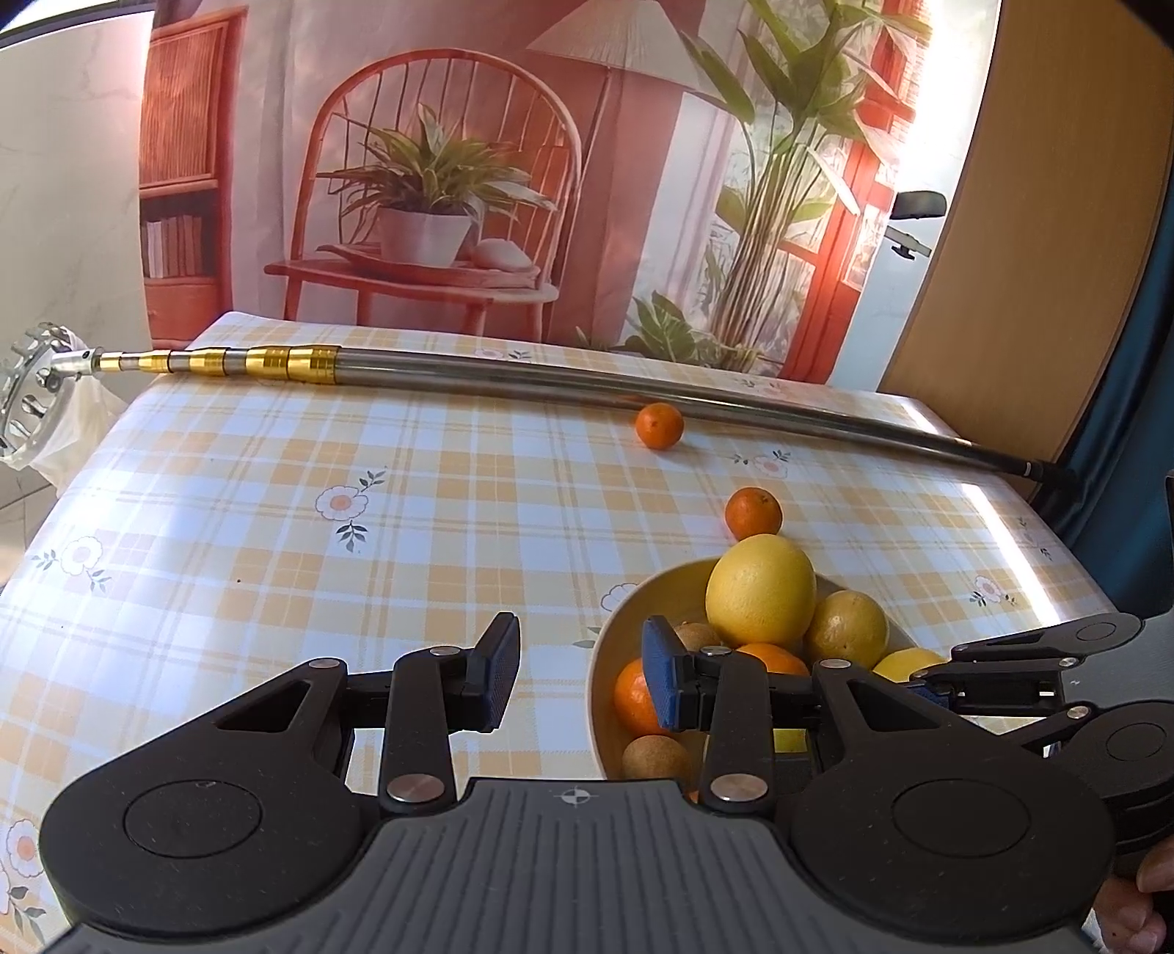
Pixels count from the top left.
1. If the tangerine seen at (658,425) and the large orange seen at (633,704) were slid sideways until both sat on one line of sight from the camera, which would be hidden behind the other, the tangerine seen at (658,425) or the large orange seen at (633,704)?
the tangerine
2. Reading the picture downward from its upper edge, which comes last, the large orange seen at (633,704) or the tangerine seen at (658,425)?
the large orange
